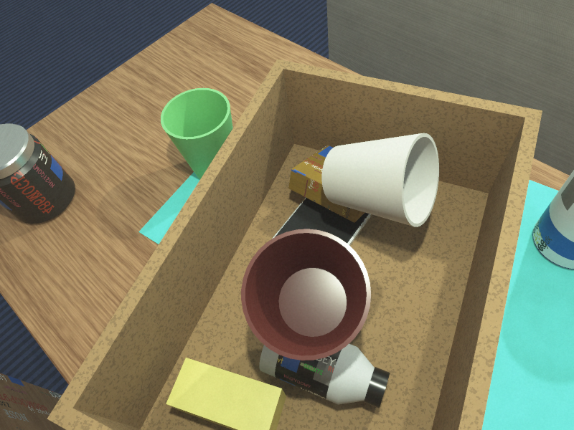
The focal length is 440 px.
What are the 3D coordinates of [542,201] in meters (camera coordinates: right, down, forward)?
(0.277, -0.015, 0.476)

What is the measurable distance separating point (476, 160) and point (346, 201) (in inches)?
6.34

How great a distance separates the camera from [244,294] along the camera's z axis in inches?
12.35

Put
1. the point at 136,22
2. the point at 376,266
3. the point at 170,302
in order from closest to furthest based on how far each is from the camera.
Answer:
the point at 170,302
the point at 376,266
the point at 136,22

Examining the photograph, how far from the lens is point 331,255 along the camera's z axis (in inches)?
13.59

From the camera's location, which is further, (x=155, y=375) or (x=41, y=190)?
(x=41, y=190)

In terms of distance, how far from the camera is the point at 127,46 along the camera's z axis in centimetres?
230.3

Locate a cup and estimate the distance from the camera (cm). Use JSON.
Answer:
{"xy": [196, 121], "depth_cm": 52.3}

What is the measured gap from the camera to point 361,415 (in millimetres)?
380

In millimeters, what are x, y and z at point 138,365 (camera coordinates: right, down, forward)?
(-121, 123, 359)

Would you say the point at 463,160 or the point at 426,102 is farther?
the point at 463,160

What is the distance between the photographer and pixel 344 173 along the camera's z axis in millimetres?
379

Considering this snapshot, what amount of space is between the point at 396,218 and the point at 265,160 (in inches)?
6.96

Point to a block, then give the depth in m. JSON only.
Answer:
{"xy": [226, 398], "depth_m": 0.366}

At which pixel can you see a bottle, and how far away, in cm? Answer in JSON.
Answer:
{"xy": [331, 375], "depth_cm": 35.4}

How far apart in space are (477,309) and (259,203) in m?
0.262

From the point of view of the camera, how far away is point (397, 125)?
0.457 meters

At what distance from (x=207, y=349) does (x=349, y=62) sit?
87.1 centimetres

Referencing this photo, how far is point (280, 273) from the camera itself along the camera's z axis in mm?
367

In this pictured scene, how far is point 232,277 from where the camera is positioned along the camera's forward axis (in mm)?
464
